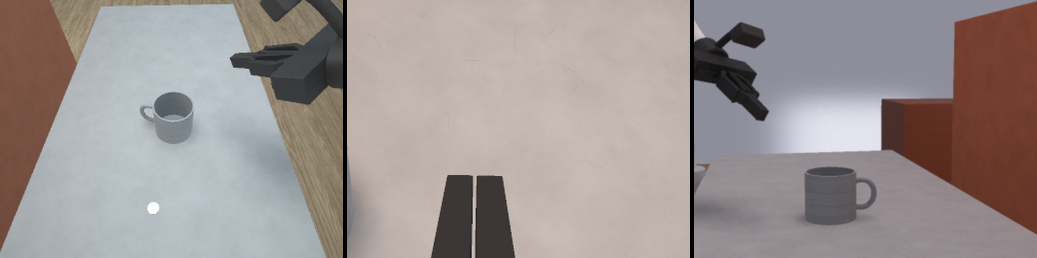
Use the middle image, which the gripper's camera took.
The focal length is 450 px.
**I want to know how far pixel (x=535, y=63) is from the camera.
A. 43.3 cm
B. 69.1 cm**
A

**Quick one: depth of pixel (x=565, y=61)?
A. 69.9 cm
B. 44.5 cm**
B

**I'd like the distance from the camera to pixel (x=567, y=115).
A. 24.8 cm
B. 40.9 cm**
B

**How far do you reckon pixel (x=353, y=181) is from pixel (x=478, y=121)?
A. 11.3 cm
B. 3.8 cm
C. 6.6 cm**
A

